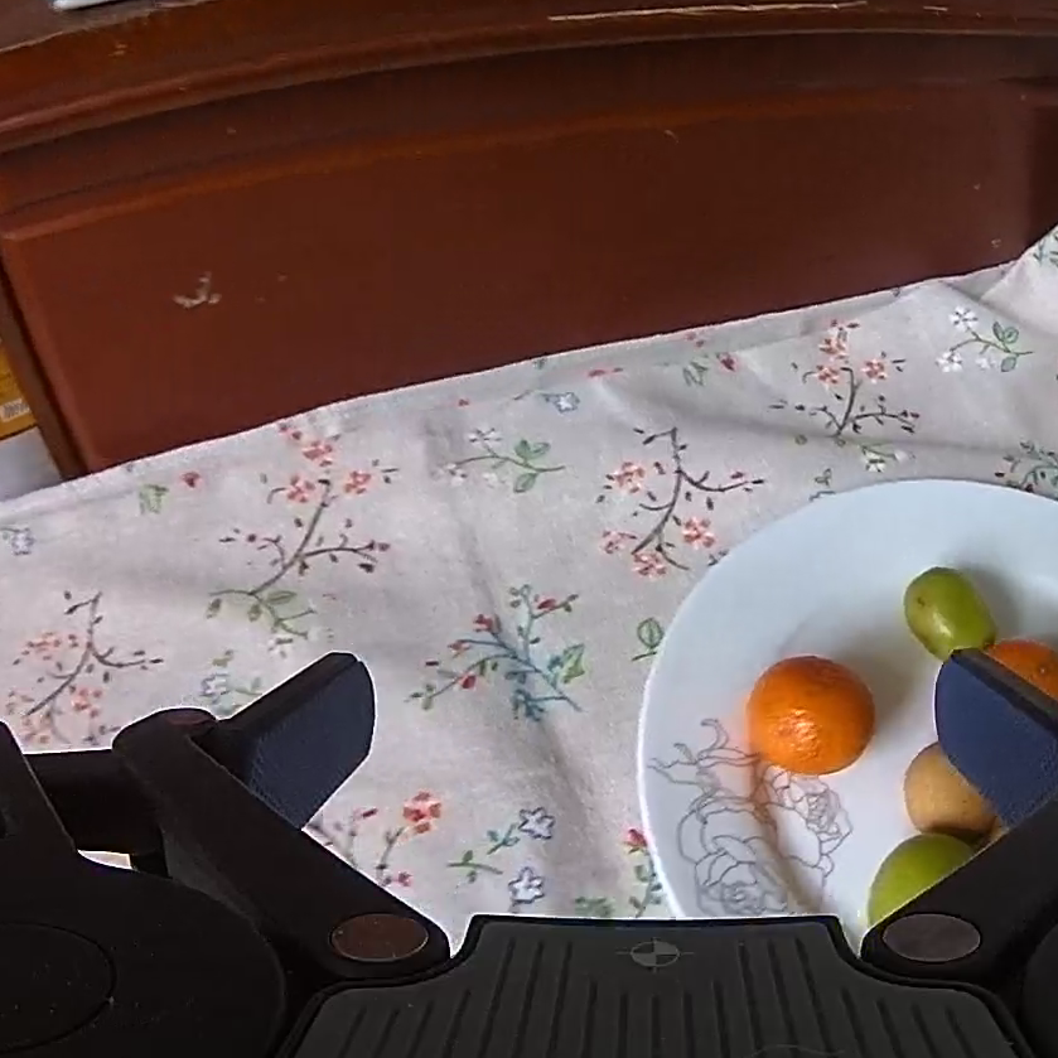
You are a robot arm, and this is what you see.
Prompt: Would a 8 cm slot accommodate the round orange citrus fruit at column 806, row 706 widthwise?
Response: Yes

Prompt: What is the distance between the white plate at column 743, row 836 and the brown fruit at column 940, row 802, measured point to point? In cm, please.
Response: ~5.1 cm

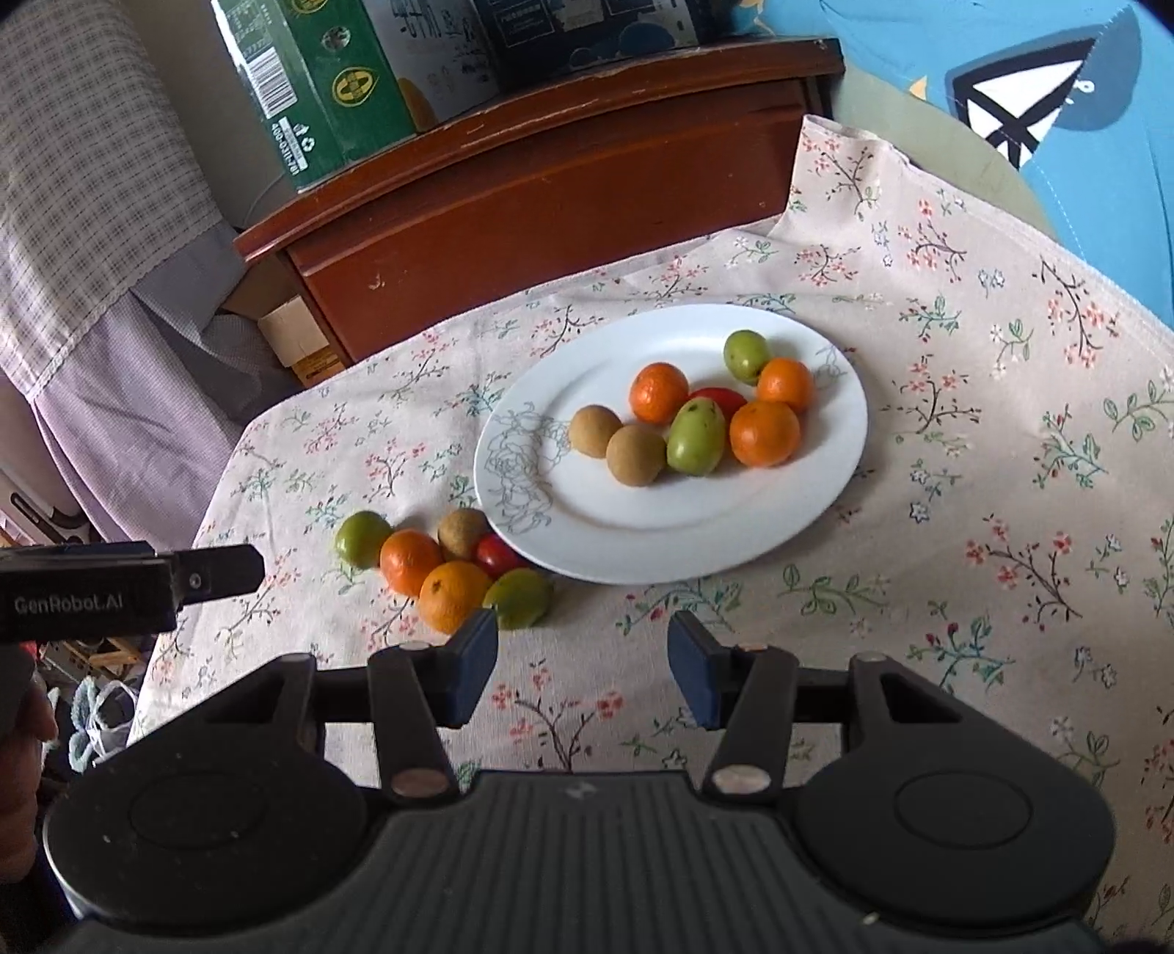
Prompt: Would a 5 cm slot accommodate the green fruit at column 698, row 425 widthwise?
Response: Yes

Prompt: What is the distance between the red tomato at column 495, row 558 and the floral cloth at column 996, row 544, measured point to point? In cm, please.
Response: ~22.3 cm

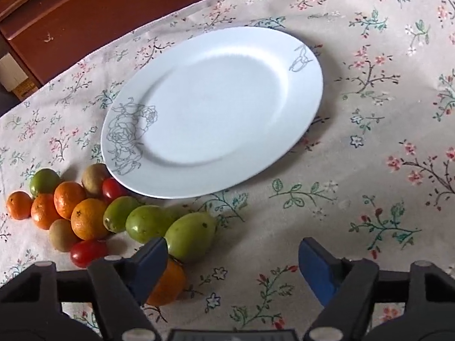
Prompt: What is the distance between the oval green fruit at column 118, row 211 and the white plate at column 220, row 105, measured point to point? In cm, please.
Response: ~12.6 cm

